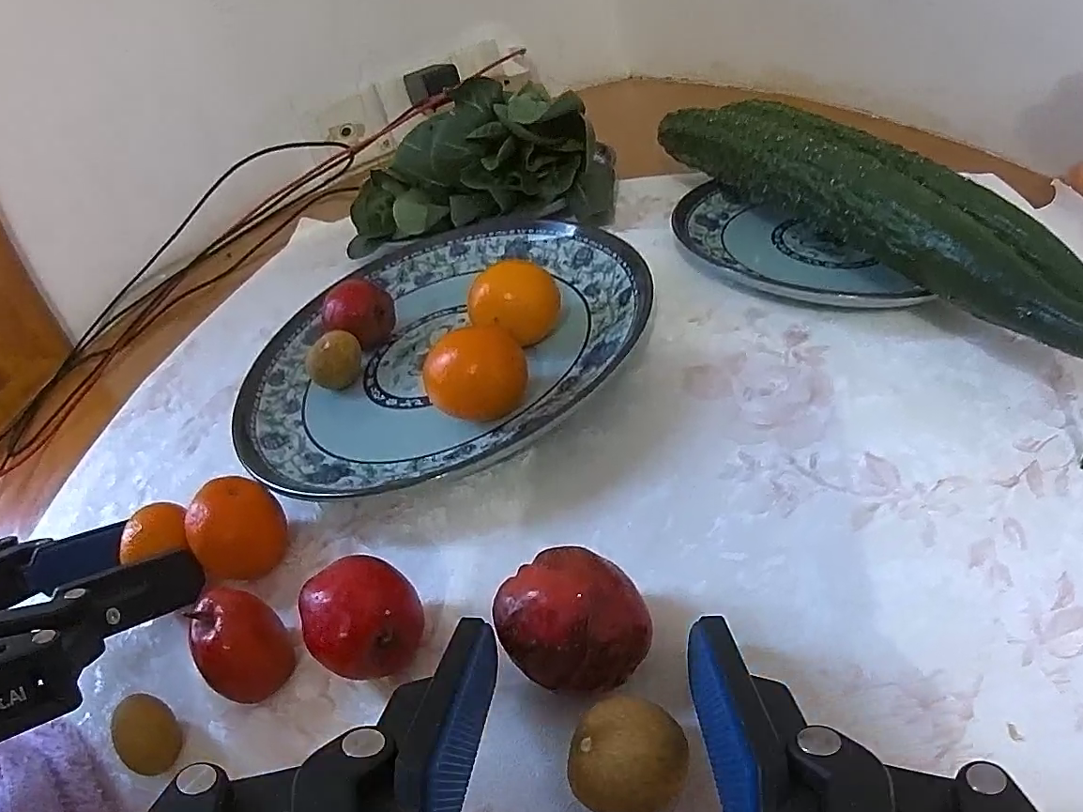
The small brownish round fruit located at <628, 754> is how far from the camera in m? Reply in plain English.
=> 0.098 m.
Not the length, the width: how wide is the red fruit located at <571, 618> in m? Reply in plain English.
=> 0.030 m, roughly.
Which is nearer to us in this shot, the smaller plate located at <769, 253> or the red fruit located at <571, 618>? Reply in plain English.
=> The red fruit is nearer.
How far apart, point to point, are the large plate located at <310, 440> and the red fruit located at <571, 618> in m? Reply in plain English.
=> Just about 0.143 m.
